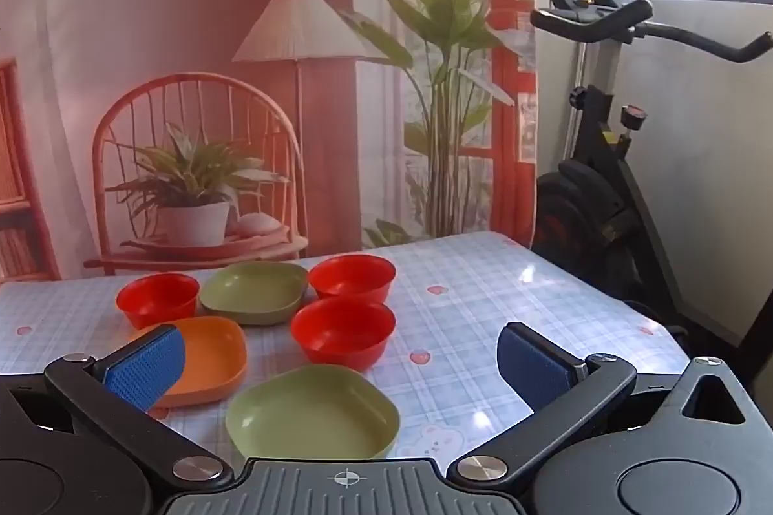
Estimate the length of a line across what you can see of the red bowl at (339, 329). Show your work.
True size ≈ 11.1 cm
Edge pixels: (291, 321), (387, 339)
Apparent size = √((387 − 291)² + (339 − 321)²) = 98 px
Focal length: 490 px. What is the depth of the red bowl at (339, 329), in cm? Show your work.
Distance from the camera = focal length × true size / apparent size = 490 × 11.1 / 98 = 55.5 cm
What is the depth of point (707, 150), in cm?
87.5
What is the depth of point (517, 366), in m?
0.12
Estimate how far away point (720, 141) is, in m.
0.83
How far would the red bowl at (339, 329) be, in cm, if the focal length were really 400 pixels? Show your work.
Distance from the camera = focal length × true size / apparent size = 400 × 11.1 / 98 = 45.3 cm
